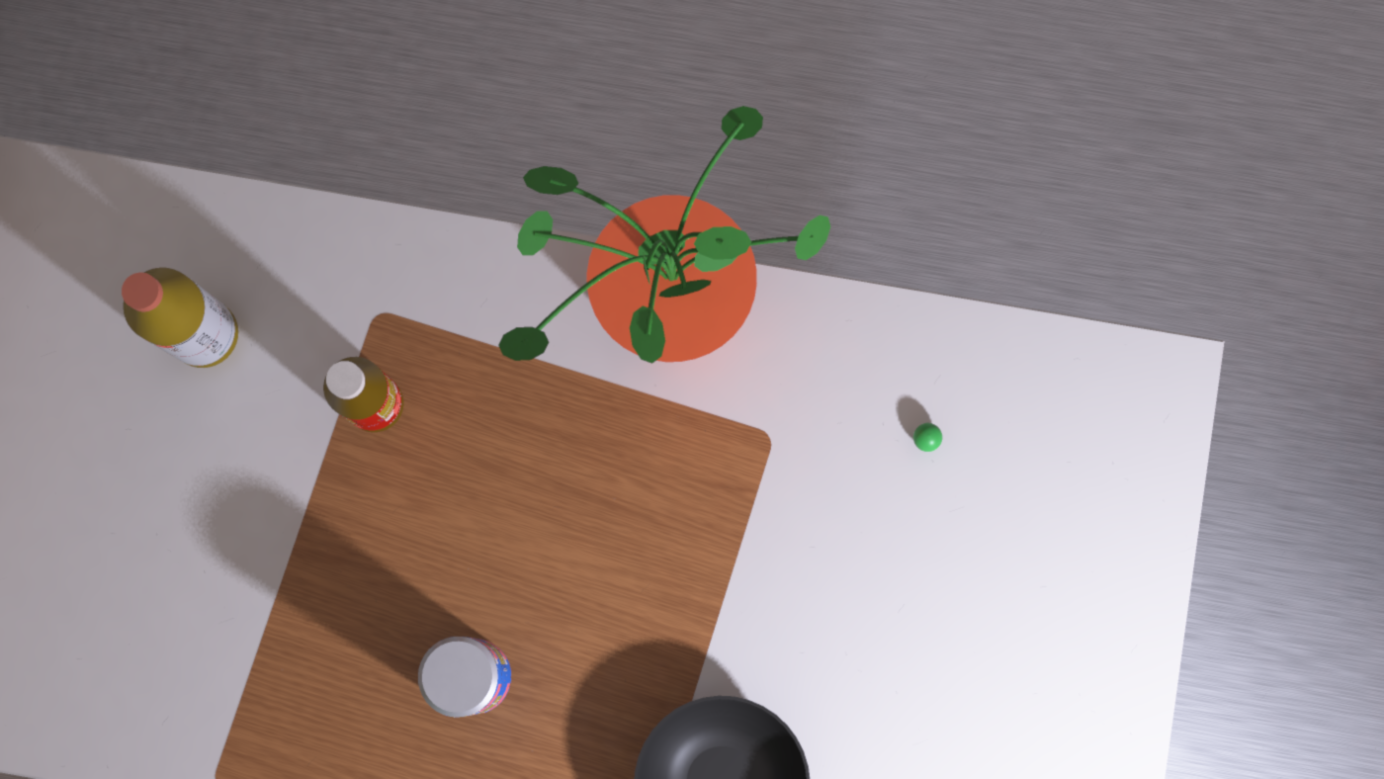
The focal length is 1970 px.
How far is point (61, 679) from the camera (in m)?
1.75
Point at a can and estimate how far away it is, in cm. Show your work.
Position in the image: (464, 676)
Endpoints: (418, 677), (510, 677)
Span in the image = 510 - 418 = 92 px
True span ≈ 8.1 cm
Depth = focal length · true span / span in the image = 1970 · 8.1 / 92 = 173.4 cm
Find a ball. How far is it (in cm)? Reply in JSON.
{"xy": [927, 437], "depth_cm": 174.6}
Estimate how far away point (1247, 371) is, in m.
2.54
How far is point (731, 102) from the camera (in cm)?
259.3
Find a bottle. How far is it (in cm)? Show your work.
Position in the image: (363, 394)
Endpoints: (344, 416), (383, 373)
Span in the image = √((383 - 344)² + (416 - 373)²) = 58 px
True span ≈ 4.9 cm
Depth = focal length · true span / span in the image = 1970 · 4.9 / 58 = 166.4 cm
